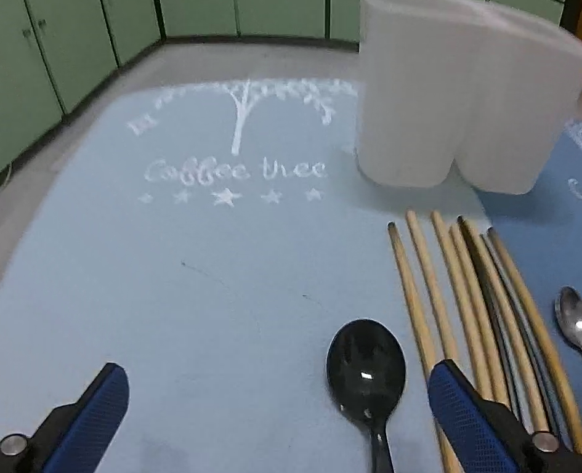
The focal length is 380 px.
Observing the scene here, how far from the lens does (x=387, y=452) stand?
0.442 feet

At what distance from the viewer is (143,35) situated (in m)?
1.70

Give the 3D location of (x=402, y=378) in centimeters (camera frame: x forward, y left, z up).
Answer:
(15.3, -5.0, -6.2)

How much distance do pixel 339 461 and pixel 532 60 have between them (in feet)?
0.76

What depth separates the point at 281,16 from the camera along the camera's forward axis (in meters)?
1.66

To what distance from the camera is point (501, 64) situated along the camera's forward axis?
0.18m

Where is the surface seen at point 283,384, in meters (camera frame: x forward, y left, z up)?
(0.162, 0.003, -0.067)

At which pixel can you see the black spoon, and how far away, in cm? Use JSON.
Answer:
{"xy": [370, 422], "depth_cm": 14.3}

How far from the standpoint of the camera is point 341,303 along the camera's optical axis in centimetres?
19.1

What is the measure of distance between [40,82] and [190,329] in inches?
57.46

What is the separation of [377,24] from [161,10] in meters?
2.10

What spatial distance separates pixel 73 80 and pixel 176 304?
1.56 meters

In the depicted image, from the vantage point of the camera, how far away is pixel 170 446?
14.1 centimetres

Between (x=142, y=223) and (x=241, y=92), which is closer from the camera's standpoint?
(x=142, y=223)

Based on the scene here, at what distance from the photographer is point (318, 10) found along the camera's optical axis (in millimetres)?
1589

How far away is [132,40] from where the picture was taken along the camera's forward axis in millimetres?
1626

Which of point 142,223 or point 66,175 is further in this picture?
point 66,175

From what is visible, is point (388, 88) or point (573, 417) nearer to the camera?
point (573, 417)
